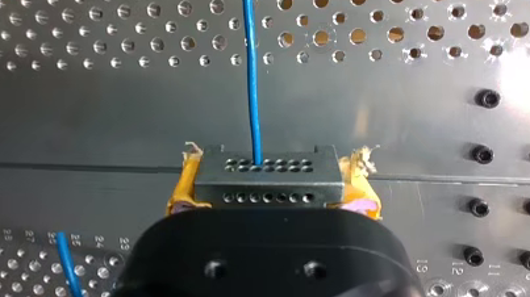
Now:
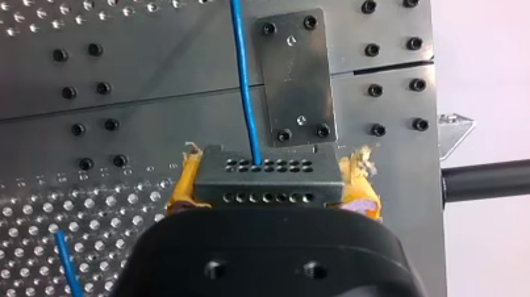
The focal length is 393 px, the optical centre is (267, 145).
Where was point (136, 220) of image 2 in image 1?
out of view
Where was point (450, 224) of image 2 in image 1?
out of view
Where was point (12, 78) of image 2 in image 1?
[385, 115]
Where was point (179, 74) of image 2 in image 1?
out of view
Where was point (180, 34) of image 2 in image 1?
out of view
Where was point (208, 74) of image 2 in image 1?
out of view
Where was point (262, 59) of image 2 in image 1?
out of view
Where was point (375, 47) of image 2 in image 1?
out of view
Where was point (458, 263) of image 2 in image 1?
out of view
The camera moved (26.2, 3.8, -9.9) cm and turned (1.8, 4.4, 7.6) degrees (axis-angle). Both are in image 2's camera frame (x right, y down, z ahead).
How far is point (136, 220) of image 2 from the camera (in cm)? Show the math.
Match in image 1: out of view, so can't triangulate
Estimated depth ≈ 34.5 cm
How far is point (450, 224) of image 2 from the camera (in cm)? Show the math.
Match in image 1: out of view, so can't triangulate
Estimated depth ≈ 36.7 cm
